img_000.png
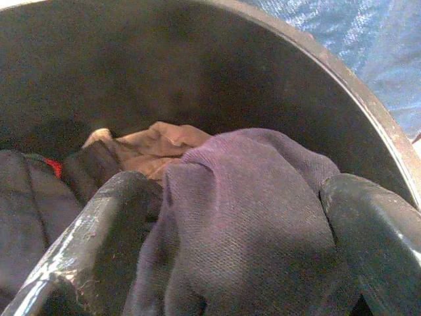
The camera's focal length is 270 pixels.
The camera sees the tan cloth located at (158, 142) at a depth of 0.282 metres.
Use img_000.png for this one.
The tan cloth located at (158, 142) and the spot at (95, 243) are 0.226 metres apart.
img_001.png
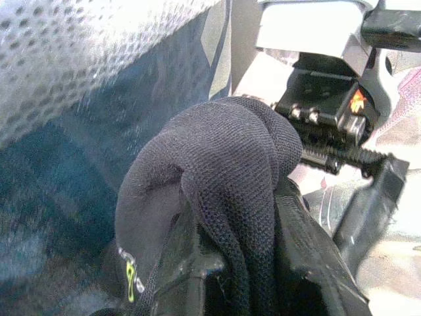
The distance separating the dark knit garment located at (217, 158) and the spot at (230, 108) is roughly 0.022 metres.
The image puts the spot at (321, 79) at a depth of 0.129 metres.
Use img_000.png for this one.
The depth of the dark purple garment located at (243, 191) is 0.084 metres.
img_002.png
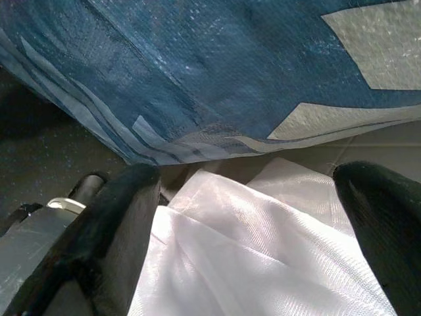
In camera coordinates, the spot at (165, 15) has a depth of 0.141 metres.
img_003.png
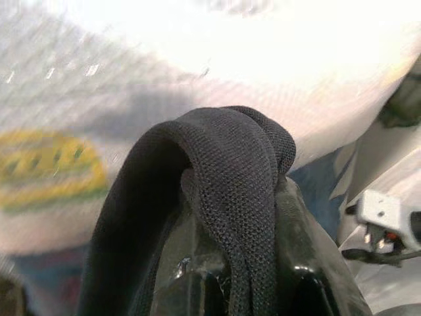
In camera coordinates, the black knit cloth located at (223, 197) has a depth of 0.060 metres.
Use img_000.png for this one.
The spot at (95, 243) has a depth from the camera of 0.061 metres.
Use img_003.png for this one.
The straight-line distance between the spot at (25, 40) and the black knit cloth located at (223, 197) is 0.141 metres.
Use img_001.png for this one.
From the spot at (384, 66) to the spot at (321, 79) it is 0.032 metres.
